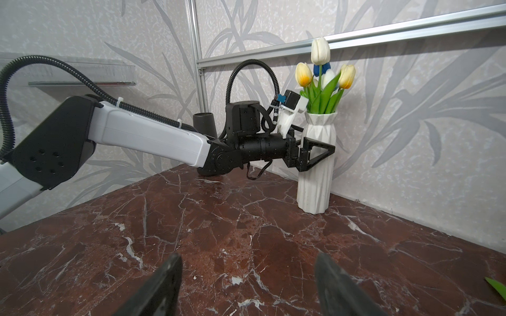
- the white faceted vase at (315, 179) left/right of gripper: right
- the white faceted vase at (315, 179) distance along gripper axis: 29.5 cm
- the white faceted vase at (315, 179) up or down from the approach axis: down
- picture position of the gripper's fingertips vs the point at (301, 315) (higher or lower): higher
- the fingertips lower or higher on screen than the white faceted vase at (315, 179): lower
